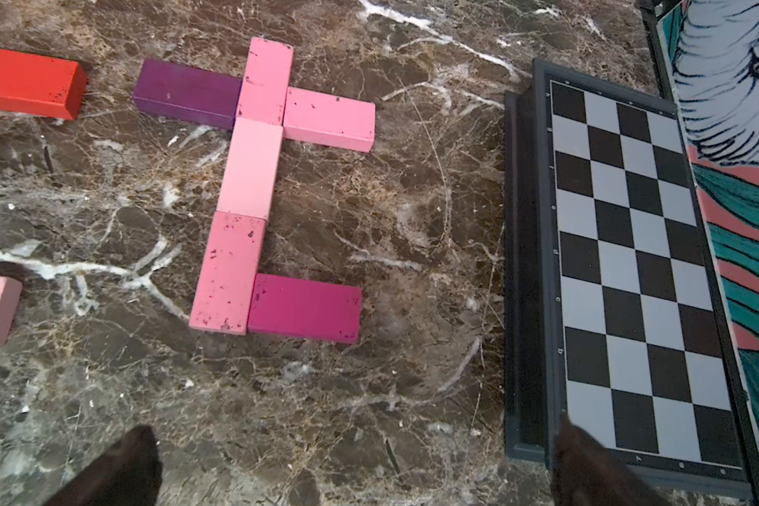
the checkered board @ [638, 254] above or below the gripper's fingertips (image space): Above
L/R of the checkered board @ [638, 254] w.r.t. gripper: Right
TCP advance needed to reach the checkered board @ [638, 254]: 6.1 inches
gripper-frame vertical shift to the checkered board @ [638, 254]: Down by 1.7 inches
